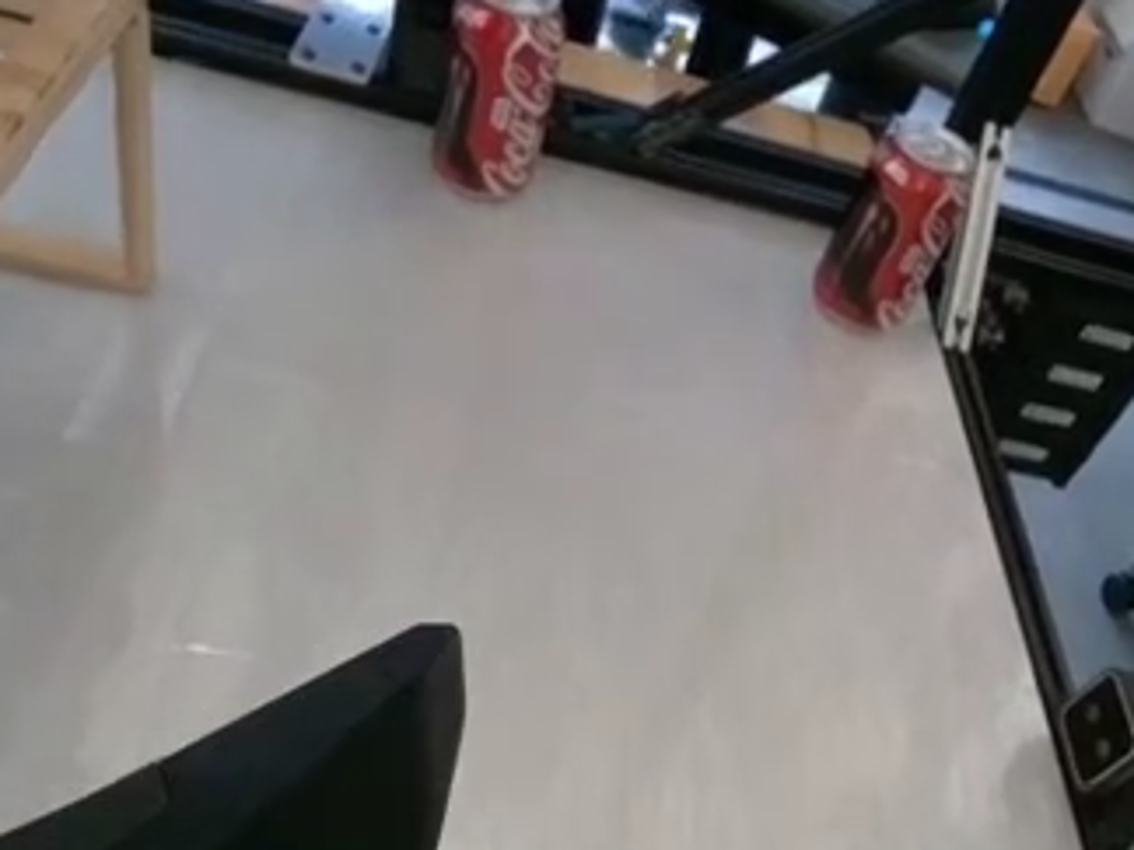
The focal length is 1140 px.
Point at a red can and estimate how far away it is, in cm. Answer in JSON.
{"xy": [505, 61], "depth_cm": 63.8}
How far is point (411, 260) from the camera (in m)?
0.64
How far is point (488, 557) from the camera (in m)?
0.51
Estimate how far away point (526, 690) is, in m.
0.47
